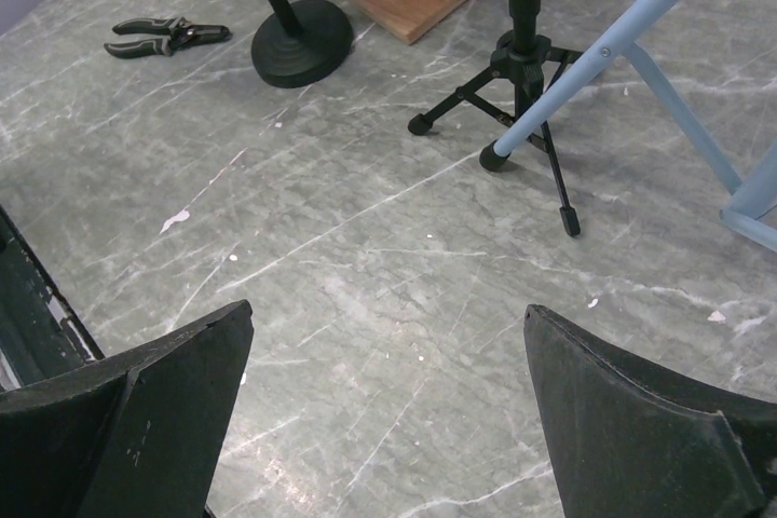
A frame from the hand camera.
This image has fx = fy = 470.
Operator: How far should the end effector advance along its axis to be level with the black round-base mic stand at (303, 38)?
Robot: 39.5 cm in the pointing direction.
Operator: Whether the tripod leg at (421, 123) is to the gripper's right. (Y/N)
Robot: Y
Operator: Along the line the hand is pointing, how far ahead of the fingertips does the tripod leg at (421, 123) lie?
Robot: Around 26.0 cm to go.
